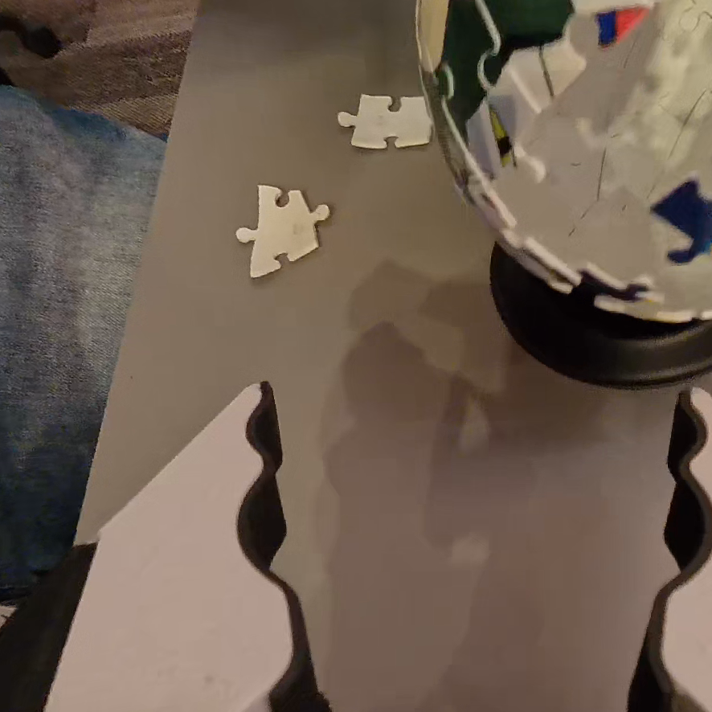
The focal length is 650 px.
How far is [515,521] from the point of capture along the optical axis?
0.174m

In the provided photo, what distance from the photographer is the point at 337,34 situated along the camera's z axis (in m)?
0.304

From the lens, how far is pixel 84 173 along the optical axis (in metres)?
0.331

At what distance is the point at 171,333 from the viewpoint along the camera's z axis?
24.5 centimetres

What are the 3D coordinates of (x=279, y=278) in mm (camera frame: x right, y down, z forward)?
(-24, -25, 245)

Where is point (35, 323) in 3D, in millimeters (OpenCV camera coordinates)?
(-127, -9, 303)

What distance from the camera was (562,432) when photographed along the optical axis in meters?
0.184

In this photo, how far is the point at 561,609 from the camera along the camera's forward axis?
158 millimetres

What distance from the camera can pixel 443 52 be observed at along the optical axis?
0.122 metres

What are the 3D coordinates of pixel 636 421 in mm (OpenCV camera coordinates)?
(84, 20, 179)

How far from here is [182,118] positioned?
0.303m

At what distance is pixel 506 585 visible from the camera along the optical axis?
166 mm
